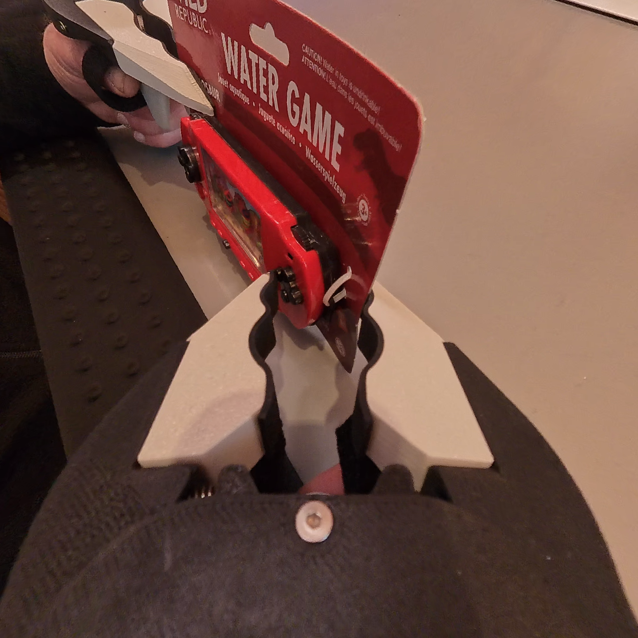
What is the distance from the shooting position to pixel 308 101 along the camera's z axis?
10.5 centimetres

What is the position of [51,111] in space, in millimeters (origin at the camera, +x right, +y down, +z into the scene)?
(-242, -190, 275)

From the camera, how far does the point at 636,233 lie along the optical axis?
0.667 ft

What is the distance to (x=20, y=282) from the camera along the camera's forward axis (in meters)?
0.284

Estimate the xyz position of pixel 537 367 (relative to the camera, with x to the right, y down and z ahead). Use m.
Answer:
(0.123, 0.027, 0.178)

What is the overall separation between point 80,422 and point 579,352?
0.284m

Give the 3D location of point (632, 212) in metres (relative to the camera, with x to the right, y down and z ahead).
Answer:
(0.214, -0.074, 0.210)

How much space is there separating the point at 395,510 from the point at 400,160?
0.079 metres

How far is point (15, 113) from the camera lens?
0.891ft

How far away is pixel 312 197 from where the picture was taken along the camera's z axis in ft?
0.426

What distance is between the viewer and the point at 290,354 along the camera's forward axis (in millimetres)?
201

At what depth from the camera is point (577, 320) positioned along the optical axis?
18.6 cm

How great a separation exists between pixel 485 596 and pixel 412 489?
0.017 m

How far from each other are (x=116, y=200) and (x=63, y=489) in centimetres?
26.9

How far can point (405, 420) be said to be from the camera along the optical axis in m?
0.071

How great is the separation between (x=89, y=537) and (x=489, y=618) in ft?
0.198

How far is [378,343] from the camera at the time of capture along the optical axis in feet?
0.317

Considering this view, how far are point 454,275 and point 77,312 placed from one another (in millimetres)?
255
